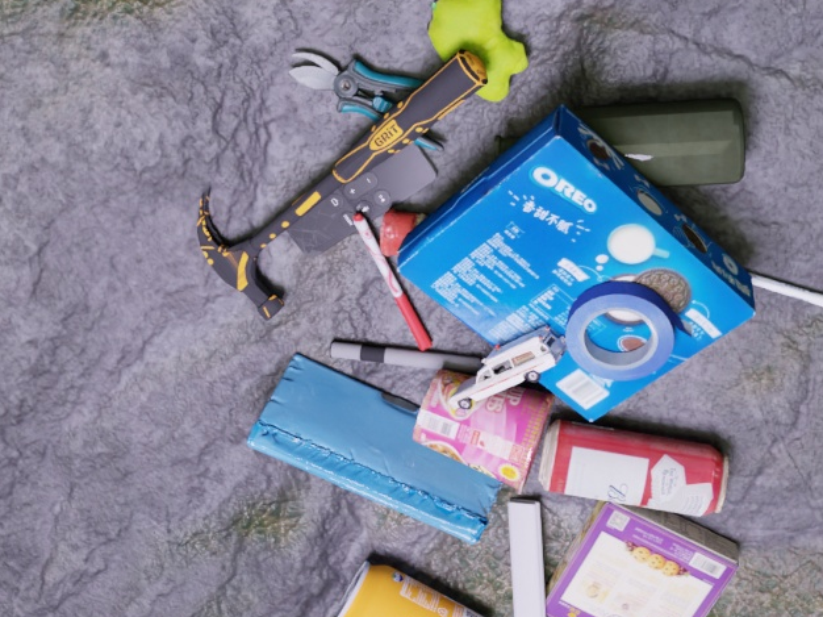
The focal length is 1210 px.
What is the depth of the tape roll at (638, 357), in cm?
99.8
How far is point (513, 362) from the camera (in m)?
1.00
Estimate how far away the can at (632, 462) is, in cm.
111.3
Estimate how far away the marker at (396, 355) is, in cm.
111.7
